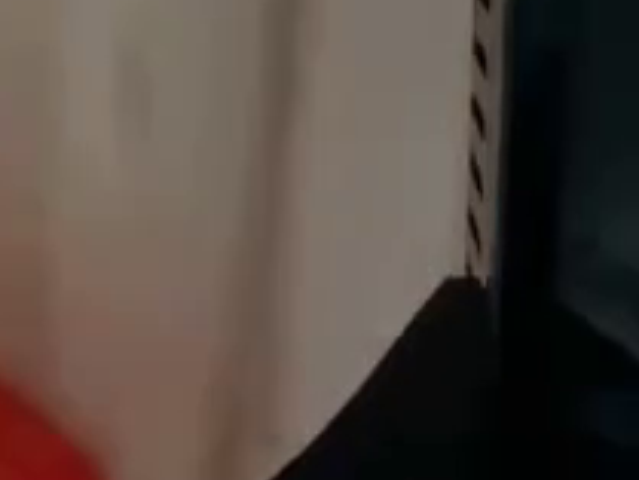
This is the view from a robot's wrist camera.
How far is pixel column 276, row 402 from where the picture was taken?
I'd estimate 290 millimetres.
For the log: distance between pixel column 84, row 203 and pixel column 142, row 362?
Roughly 49 millimetres in a straight line.
Range to pixel column 84, row 203?
Depth: 286 millimetres.
Depth to pixel column 441, row 328, please.
Maybe 90 millimetres.
Please estimate how far pixel column 441, row 328 lies from pixel column 62, row 197.
Somewhere around 215 millimetres.
